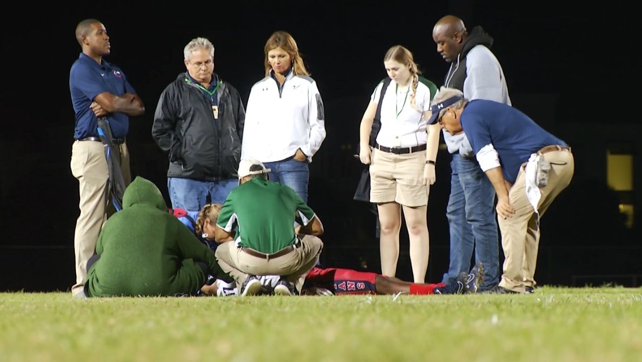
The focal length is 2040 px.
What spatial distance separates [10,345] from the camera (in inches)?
254

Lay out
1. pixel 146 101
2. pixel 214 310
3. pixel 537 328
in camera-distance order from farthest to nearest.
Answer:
pixel 146 101, pixel 214 310, pixel 537 328

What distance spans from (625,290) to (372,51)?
29.6 meters

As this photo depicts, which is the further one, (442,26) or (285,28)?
(285,28)

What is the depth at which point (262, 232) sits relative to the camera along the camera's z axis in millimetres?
13320

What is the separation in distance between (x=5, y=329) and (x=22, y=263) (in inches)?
736

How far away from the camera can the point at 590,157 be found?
5647cm

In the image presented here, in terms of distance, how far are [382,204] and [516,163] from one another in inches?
77.3

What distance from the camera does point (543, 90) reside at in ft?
181

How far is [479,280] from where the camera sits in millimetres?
13547

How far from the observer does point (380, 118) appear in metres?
15.2

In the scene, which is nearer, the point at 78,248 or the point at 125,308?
the point at 125,308

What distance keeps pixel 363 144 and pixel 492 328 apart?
799 cm

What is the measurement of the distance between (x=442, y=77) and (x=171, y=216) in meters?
34.9

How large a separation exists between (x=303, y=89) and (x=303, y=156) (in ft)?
1.86

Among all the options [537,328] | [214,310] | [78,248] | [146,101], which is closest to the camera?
[537,328]

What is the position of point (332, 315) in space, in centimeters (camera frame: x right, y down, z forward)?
(5, 56, 858)

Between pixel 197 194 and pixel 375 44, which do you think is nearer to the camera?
pixel 197 194

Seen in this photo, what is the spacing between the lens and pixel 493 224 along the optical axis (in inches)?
558

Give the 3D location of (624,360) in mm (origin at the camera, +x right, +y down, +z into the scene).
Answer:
(815, 482, 5465)

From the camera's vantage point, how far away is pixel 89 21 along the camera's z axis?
14836 mm

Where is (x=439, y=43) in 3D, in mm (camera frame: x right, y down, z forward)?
(867, -1008, 14945)

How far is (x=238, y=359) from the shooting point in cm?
546
